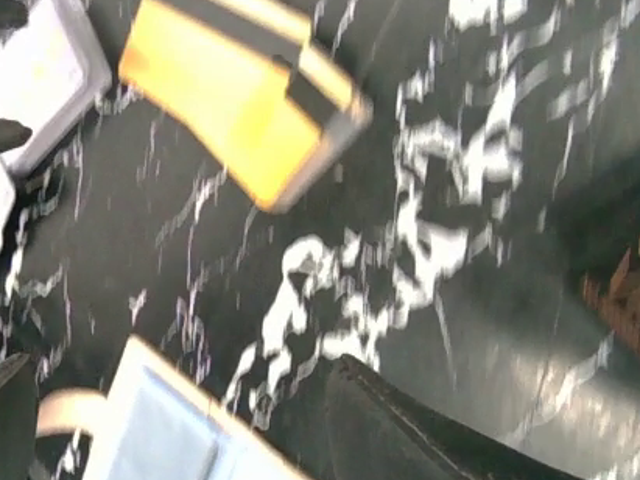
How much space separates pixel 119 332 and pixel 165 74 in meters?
0.131

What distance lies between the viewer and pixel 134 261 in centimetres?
32.3

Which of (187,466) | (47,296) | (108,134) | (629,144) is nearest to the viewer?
(629,144)

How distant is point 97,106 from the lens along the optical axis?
33.3 cm

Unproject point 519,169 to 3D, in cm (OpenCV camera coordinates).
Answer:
(6.2, -2.2, 23.5)

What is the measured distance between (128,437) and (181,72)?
0.173 metres

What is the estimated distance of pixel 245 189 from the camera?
289 millimetres

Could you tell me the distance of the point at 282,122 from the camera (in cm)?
25.6

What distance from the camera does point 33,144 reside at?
336mm

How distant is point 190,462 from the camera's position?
296 millimetres

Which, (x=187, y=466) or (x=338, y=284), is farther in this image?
(x=187, y=466)

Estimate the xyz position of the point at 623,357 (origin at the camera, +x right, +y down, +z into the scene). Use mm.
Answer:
(90, 36, 222)

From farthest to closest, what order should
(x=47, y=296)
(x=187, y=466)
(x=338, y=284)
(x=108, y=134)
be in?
(x=47, y=296), (x=108, y=134), (x=187, y=466), (x=338, y=284)

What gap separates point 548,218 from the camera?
230 millimetres

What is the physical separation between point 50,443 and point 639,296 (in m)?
0.305

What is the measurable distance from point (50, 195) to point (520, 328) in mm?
248

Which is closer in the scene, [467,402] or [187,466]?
[467,402]

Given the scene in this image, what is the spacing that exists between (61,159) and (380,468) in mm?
293

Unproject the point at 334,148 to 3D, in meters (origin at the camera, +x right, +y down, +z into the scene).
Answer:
(0.004, -0.034, 0.261)

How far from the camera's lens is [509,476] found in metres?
0.085

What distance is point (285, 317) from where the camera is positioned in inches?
11.06

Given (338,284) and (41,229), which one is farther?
(41,229)

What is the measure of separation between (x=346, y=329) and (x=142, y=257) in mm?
113
